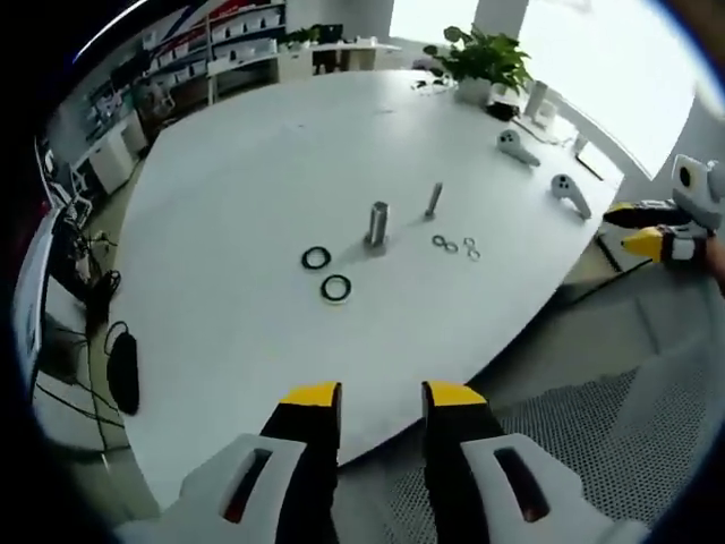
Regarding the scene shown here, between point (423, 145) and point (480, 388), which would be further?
point (423, 145)

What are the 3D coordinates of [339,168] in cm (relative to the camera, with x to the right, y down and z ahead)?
(-6.7, -18.8, 38.3)

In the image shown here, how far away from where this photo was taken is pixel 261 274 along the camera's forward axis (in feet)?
0.882

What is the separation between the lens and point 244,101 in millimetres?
611

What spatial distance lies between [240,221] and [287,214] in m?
0.075

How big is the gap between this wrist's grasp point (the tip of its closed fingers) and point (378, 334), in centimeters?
12.2

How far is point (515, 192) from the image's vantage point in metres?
0.409

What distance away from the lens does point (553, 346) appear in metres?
0.248

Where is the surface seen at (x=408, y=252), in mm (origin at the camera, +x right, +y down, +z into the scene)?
(39, -31, 303)

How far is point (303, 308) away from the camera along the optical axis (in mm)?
253

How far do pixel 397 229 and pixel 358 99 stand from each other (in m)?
0.566

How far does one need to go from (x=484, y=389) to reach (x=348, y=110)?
683 mm

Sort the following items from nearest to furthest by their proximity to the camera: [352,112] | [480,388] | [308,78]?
[480,388]
[352,112]
[308,78]

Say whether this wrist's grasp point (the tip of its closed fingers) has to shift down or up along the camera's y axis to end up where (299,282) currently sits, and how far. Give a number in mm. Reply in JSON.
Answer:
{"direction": "up", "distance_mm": 44}

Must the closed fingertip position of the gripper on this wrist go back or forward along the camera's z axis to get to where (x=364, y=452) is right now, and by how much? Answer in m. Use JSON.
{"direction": "forward", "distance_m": 0.060}

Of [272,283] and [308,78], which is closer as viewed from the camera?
[272,283]

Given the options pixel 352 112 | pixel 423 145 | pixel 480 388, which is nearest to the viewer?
pixel 480 388

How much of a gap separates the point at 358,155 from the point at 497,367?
41.2cm

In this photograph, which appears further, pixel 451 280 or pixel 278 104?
pixel 278 104

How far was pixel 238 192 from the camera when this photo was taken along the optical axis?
342 mm

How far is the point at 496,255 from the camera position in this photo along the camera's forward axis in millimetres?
314

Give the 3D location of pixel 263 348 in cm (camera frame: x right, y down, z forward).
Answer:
(-12.1, 7.6, 22.6)

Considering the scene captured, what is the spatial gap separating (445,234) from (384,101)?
0.557m

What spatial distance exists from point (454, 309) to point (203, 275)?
32.5cm

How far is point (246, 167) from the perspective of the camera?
0.379 m

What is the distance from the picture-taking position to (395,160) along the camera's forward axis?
410 millimetres

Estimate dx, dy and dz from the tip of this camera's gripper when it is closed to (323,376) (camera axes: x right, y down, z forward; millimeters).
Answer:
(-51, 48, 95)
